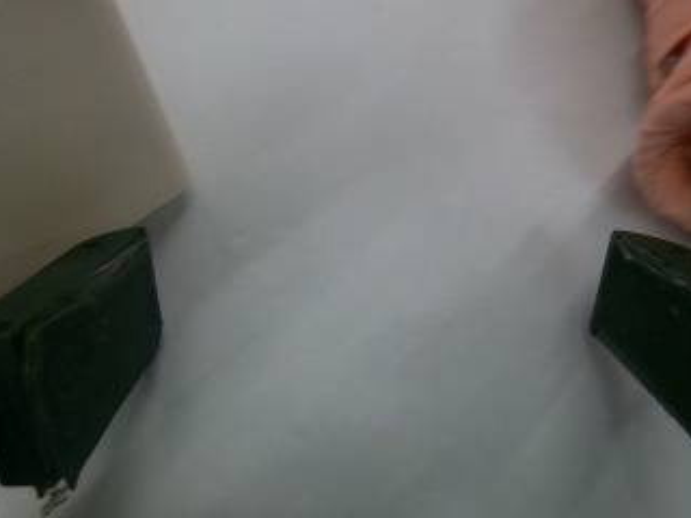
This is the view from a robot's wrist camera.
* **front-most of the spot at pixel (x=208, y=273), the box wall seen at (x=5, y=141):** the box wall seen at (x=5, y=141)
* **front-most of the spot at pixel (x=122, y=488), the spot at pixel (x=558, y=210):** the spot at pixel (x=122, y=488)
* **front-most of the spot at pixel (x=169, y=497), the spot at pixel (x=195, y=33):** the spot at pixel (x=169, y=497)
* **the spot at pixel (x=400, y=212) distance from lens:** 4 in
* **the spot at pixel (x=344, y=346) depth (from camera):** 4 in
